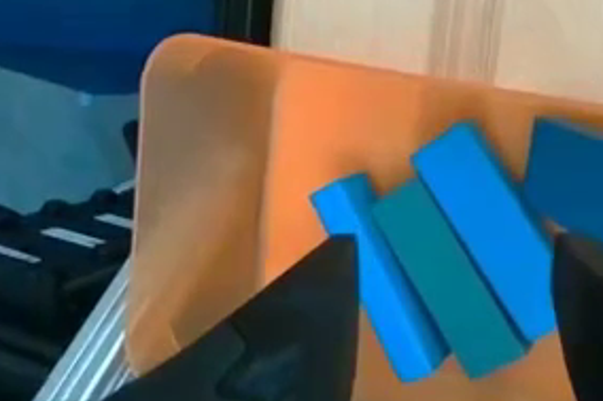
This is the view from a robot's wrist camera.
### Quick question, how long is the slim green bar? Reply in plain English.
Around 70 mm long.

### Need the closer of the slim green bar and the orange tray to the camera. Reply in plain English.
Closer: the slim green bar

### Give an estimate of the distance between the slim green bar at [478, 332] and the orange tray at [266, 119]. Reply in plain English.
The distance is about 119 mm.

